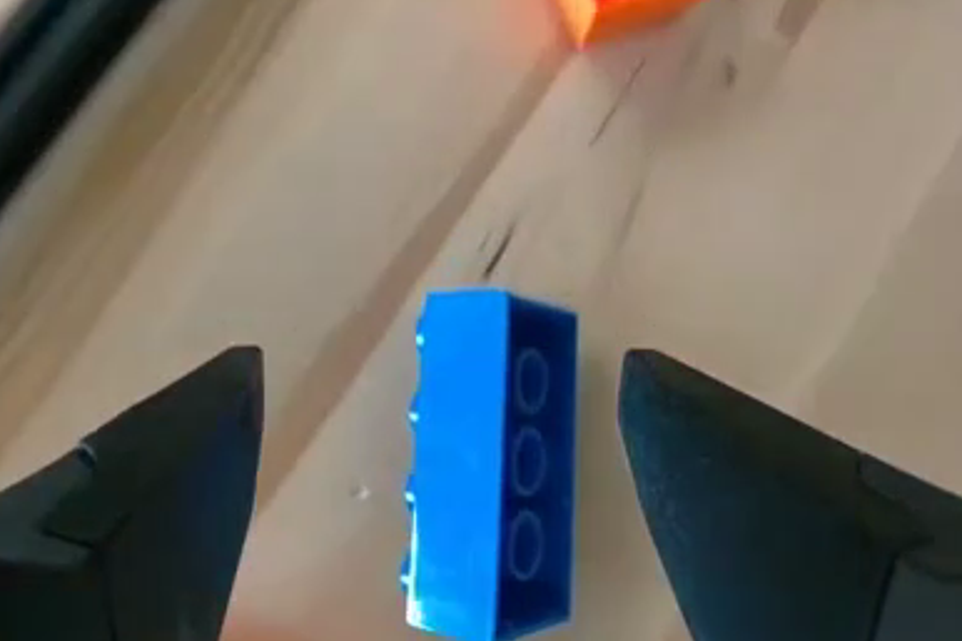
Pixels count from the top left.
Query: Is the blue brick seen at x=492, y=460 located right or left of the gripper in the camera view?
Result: Right.
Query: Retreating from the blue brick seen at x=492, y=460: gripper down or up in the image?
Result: Up.
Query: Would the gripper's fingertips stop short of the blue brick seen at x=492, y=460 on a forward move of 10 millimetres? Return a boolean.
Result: True
